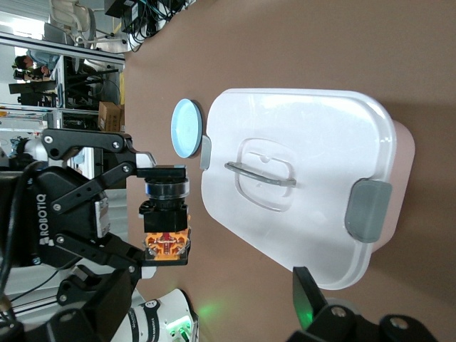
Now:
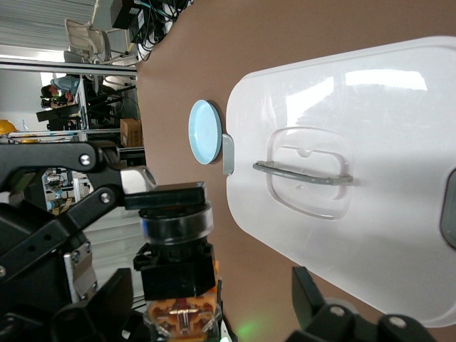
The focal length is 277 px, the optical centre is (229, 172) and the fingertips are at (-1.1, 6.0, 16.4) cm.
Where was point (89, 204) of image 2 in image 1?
[115, 171]
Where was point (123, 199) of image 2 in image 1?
[136, 171]
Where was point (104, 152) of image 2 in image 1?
[126, 141]
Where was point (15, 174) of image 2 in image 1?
[70, 150]
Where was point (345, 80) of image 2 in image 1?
[298, 109]
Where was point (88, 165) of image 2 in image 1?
[118, 148]
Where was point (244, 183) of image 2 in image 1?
[217, 178]
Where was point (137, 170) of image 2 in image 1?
[145, 154]
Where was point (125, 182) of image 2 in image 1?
[138, 161]
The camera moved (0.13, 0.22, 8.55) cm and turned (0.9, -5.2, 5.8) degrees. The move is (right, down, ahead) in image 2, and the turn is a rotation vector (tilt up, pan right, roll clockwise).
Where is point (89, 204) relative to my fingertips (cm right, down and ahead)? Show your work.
Same point in image 1: (115, 171)
Lens distortion: small
Corrected for the turn = (115, 171) rotated by (-0.9, 5.2, -5.8) degrees = (144, 185)
Disparity in x = 144 - 89 = 55 px
Pixels from centre = 144 - 229 = -85 px
Depth = (focal length * move right - pixels from centre * move ahead) / disparity = (277 * 0.13 - (-85) * 8.55) / 55 = (36.01 - (-726.75)) / 55 = 762.76 / 55 = 13.9 cm
Right of the camera = (x - centre x) * depth / focal length = (89 - 229) * 13.9 / 277 = -7.0 cm
Down from the camera = (y - centre y) * depth / focal length = (204 - 172) * 13.9 / 277 = 1.6 cm
From the fingertips = (right, down, depth) - fingertips = (-7.0, 1.6, 13.9) - (-1.1, 6.0, 16.4) = (-5.9, -4.4, -2.5) cm
If I closed now, would that point be between the fingertips? no
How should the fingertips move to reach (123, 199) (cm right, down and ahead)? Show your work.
Same point in image 1: (136, 171)
Lens distortion: small
Corrected for the turn = (136, 171) rotated by (-0.9, 5.2, -5.8) degrees = (164, 183)
Disparity in x = 164 - 123 = 41 px
Pixels from centre = 164 - 229 = -65 px
Depth = (focal length * move right - pixels from centre * move ahead) / disparity = (277 * 0.13 - (-65) * 8.55) / 41 = (36.01 - (-555.75)) / 41 = 591.76 / 41 = 14.4 cm
Right of the camera = (x - centre x) * depth / focal length = (123 - 229) * 14.4 / 277 = -5.5 cm
Down from the camera = (y - centre y) * depth / focal length = (199 - 172) * 14.4 / 277 = 1.4 cm
From the fingertips = (right, down, depth) - fingertips = (-5.5, 1.4, 14.4) - (-1.1, 6.0, 16.4) = (-4.4, -4.6, -2.0) cm
If I closed now, would that point be between the fingertips? no
